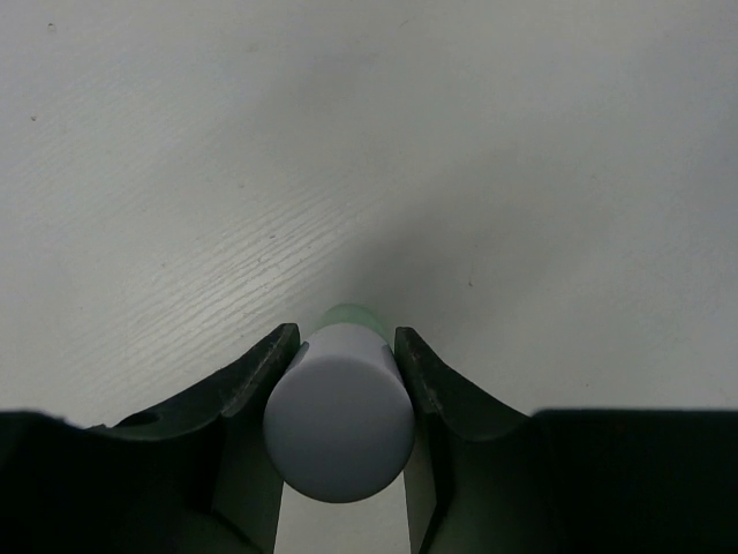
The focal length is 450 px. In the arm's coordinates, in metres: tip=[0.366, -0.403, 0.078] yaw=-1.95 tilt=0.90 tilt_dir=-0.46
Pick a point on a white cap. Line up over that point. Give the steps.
White cap: pixel (339, 421)
Going straight down, the gripper lands at: (348, 335)
Gap right in the picture: about -0.006 m
Gap up in the picture: about -0.011 m
Picture right, in the arm's axes = (cos(yaw), sin(yaw)) = (cos(-1.95), sin(-1.95)) = (-0.370, -0.929)
Picture up, in the arm's axes = (-sin(yaw), cos(yaw)) = (0.929, -0.370)
Move = gap right * picture right + gap up * picture up = -0.006 * (-0.370, -0.929) + (-0.011) * (0.929, -0.370) = (-0.008, 0.010) m
New position = tip + move = (0.366, -0.403) + (-0.008, 0.010) = (0.358, -0.393) m
Length of the move = sqrt((-0.008)^2 + 0.010^2) = 0.013 m
Lined up before the move (within 0.02 m)? 0.013 < 0.02, so yes
